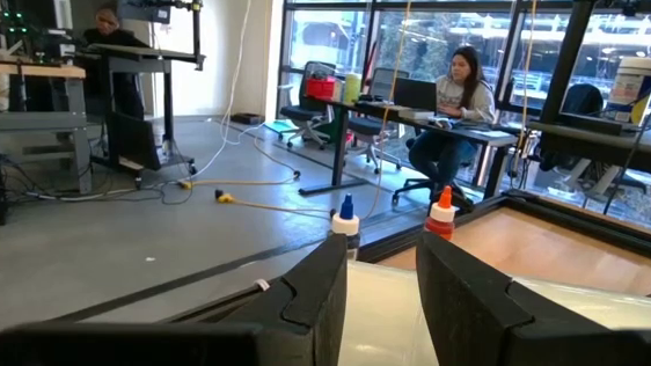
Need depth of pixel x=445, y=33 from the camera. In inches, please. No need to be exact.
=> 144in
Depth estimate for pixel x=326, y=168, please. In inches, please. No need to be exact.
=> 155in
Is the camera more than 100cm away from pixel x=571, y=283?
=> Nope
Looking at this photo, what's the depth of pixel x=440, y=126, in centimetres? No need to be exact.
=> 202cm
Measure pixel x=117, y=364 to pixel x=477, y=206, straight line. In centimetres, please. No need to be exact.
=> 72cm
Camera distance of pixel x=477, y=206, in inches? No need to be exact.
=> 27in
